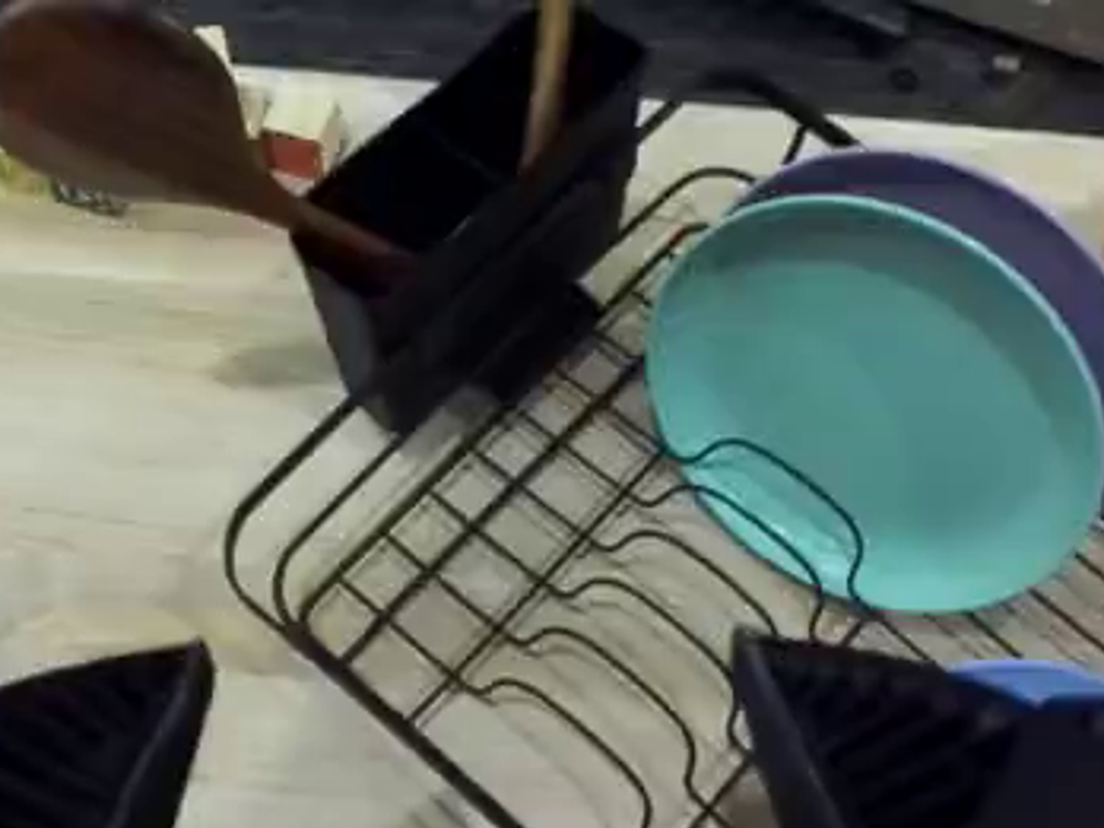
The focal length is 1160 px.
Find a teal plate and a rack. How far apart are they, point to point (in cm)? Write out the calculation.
Teal plate: at (861, 350), depth ≈ 42.8 cm
Rack: at (486, 559), depth ≈ 49.6 cm
Offset across the image ≈ 15.7 cm
Depth offset = 49.6 - 42.8 = 6.8 cm
Straight-line distance = √(offset across the image² + depth offset²) = √(15.7² + 6.8²) = 17.1 cm
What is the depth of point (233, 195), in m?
0.376
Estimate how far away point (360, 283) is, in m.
0.438
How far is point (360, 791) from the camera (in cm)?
46.5
